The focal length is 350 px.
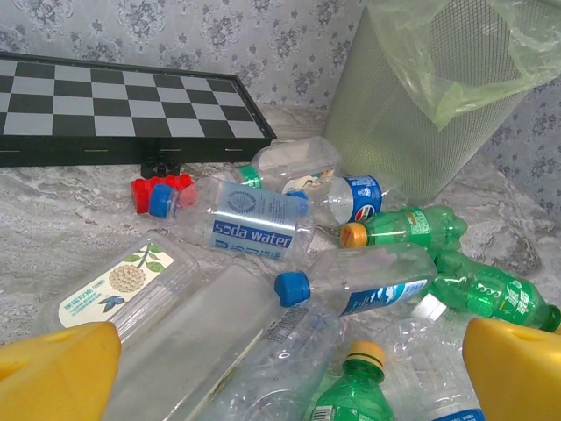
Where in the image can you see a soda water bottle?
[250, 220]

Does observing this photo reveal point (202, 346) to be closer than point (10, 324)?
Yes

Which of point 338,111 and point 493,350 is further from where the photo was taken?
point 338,111

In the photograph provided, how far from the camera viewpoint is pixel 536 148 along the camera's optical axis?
71.0 centimetres

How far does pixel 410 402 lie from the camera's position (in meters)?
0.272

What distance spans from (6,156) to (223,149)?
0.741 feet

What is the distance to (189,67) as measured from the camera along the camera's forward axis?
0.560 metres

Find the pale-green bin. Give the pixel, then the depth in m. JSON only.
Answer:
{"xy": [421, 115], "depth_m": 0.397}

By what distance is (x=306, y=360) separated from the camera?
0.800 ft

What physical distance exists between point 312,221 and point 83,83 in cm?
33.9

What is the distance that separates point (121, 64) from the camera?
0.491 meters

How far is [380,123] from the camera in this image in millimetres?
429

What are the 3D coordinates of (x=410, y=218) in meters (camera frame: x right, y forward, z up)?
(0.140, 0.382, -0.009)

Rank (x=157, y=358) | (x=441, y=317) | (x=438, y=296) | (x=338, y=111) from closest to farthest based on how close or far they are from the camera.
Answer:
(x=157, y=358), (x=441, y=317), (x=438, y=296), (x=338, y=111)

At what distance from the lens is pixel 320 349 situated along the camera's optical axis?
0.254 metres

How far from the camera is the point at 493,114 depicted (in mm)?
398

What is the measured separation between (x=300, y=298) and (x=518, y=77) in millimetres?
315

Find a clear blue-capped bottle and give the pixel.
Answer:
(368, 281)

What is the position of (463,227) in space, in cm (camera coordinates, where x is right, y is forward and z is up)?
(21.4, 41.1, -2.0)

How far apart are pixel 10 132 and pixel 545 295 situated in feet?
2.141
